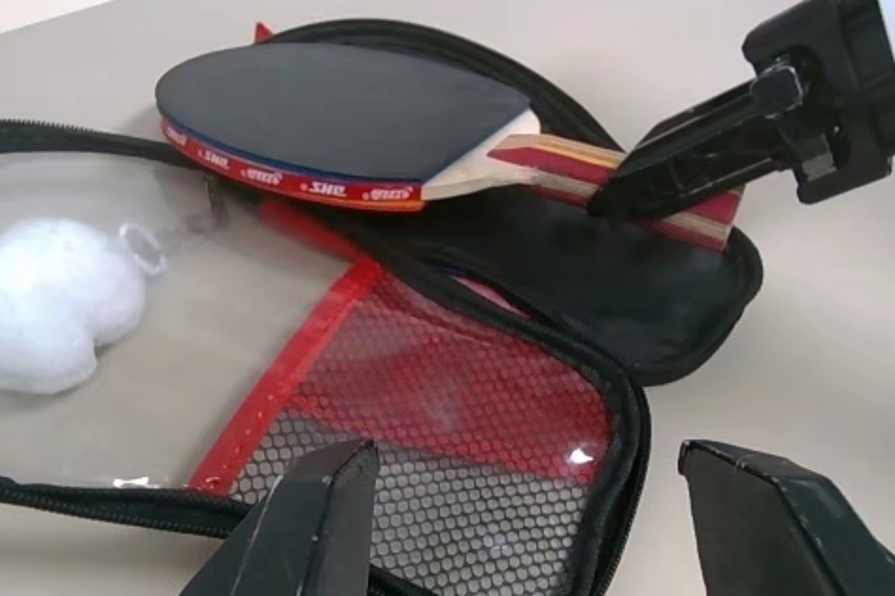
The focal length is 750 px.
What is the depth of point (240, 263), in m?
0.265
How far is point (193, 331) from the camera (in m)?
0.240
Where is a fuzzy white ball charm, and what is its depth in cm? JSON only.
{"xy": [19, 312], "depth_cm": 19.4}
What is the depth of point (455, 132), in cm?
29.2
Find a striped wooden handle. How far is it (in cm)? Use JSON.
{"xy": [569, 170], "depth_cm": 27.9}
